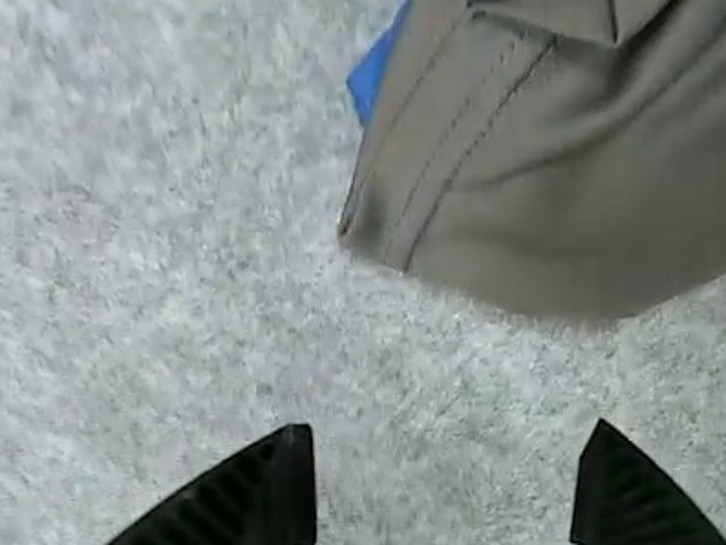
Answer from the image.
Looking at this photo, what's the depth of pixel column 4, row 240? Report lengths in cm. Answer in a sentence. It's about 20.5 cm away.
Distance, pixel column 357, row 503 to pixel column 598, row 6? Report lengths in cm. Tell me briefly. roughly 15.5 cm
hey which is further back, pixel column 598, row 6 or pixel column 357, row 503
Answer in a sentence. My answer is pixel column 357, row 503.
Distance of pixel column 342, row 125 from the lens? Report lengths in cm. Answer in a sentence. Its depth is about 19.5 cm.
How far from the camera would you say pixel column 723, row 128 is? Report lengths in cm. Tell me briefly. Roughly 16.0 cm from the viewpoint.
